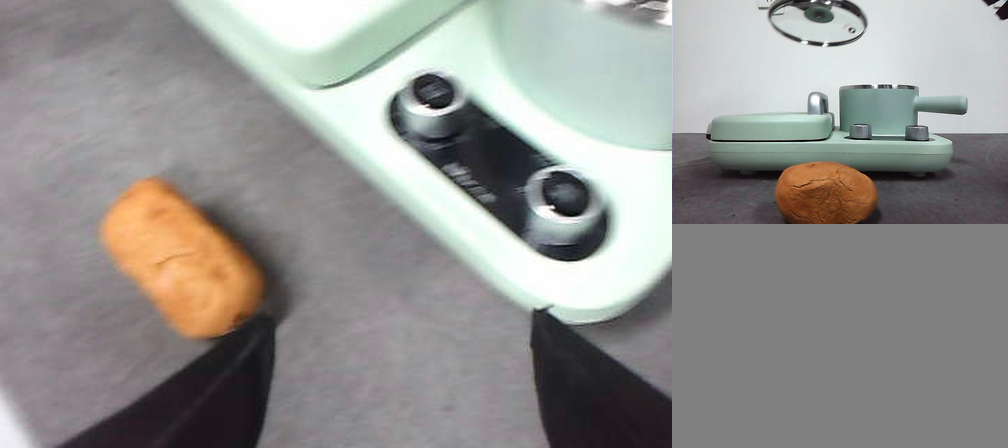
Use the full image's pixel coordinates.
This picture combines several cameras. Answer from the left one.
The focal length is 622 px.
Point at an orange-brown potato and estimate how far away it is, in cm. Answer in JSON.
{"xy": [180, 254], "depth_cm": 29.6}
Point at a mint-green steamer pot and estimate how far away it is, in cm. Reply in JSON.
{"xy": [639, 19], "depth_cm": 26.4}
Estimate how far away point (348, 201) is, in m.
0.370
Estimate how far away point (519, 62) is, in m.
0.337
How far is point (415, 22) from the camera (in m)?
0.359
